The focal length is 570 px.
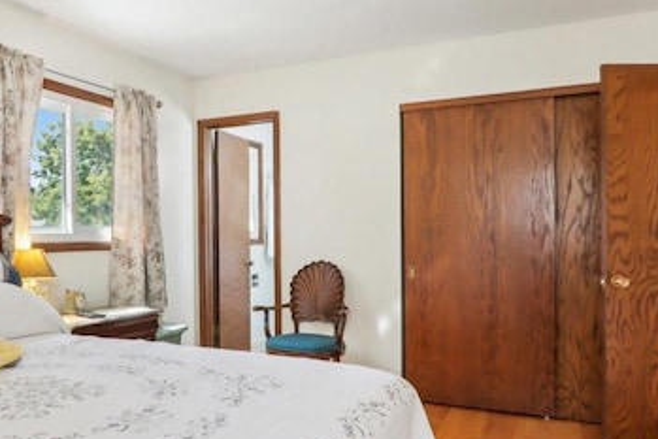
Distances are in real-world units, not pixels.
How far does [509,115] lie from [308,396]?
2965 mm

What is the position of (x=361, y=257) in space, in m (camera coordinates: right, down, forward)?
(0.21, 0.28, 4.34)

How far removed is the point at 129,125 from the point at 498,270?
8.82 feet

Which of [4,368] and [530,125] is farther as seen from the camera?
[530,125]

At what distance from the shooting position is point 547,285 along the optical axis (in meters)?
3.94

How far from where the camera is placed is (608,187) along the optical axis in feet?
11.1

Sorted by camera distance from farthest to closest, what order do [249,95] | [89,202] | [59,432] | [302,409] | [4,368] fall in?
[249,95] > [89,202] > [4,368] > [302,409] > [59,432]

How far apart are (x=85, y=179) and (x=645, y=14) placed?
3654 mm

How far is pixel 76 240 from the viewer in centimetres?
354

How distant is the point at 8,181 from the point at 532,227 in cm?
323

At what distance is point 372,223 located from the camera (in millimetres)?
4322

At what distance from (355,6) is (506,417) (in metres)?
2.75

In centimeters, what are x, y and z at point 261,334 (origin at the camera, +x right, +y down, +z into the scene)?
(-72, 119, 583)

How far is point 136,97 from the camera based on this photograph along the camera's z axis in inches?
154

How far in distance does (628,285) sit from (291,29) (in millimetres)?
2448

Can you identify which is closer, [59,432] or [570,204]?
[59,432]

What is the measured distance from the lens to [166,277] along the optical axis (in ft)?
14.1

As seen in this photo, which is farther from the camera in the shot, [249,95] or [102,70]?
[249,95]

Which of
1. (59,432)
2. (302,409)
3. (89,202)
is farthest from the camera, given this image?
(89,202)

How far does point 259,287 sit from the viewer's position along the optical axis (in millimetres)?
5935

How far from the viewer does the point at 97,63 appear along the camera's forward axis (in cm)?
370

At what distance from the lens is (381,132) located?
14.2 feet

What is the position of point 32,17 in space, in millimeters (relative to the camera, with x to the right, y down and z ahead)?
(-1759, -1201, 3196)
